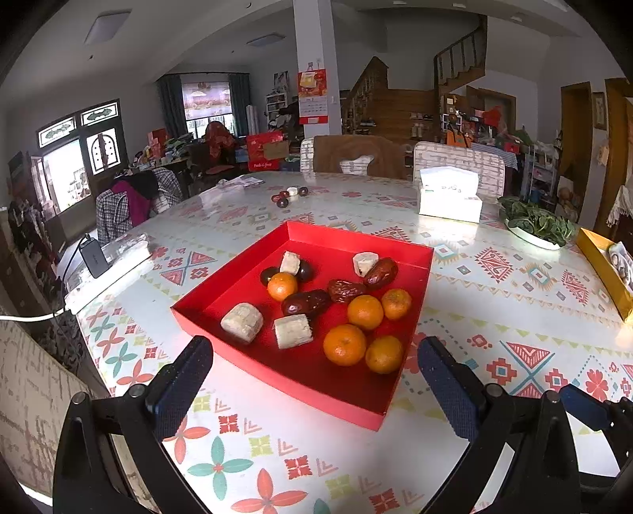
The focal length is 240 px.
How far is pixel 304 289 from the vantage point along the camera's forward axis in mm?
285

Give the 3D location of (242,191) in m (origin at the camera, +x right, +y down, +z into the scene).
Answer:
(-0.225, -0.230, 0.700)

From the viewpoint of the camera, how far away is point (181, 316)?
21.1 centimetres

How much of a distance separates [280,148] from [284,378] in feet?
9.030

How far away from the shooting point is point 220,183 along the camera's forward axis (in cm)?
79.8

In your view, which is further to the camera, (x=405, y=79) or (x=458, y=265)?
(x=405, y=79)

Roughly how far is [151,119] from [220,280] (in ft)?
17.484

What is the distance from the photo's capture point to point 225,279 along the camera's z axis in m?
0.286

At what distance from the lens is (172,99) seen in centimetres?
351.8

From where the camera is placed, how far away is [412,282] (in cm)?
28.0

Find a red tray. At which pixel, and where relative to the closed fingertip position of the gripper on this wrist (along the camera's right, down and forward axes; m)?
[411,253], offset (0.125, -0.052, 0.169)

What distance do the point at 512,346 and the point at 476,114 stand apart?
124.94 inches

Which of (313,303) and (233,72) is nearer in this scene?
(313,303)

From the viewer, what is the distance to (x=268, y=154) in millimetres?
2505

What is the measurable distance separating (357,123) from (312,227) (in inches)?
142.55

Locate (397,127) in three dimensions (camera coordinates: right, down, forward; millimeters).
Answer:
(1230, -2091, 3098)

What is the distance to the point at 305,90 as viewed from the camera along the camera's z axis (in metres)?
2.113

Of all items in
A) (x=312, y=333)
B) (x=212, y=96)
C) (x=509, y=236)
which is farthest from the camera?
(x=212, y=96)
